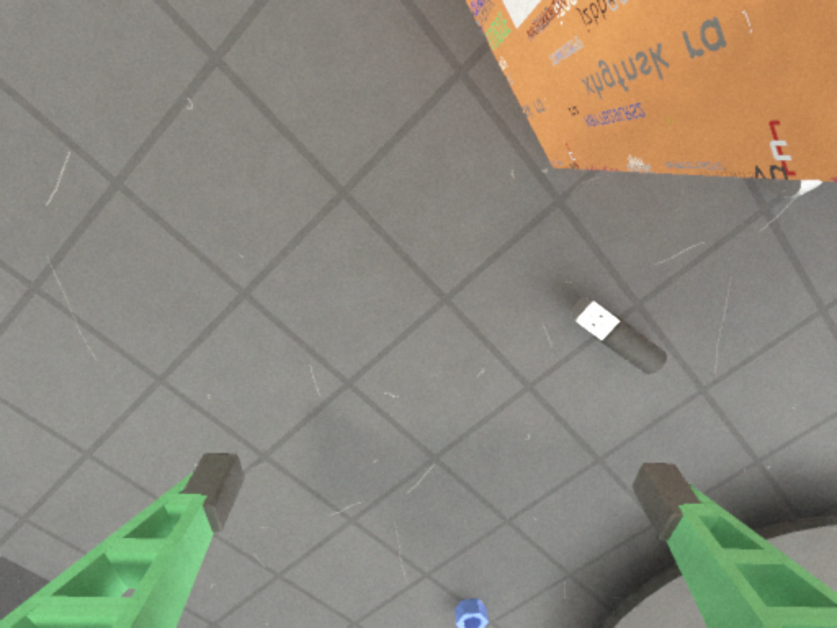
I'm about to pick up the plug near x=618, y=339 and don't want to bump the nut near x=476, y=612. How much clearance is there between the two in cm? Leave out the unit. 13.3
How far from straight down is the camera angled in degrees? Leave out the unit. 21
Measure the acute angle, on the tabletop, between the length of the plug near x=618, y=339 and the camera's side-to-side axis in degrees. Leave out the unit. 35
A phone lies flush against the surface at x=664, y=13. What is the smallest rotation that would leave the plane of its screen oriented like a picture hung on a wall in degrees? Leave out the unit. 0
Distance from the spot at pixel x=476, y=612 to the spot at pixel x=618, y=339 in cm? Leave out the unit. 14.4
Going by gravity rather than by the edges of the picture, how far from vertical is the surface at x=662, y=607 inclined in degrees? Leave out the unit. 90
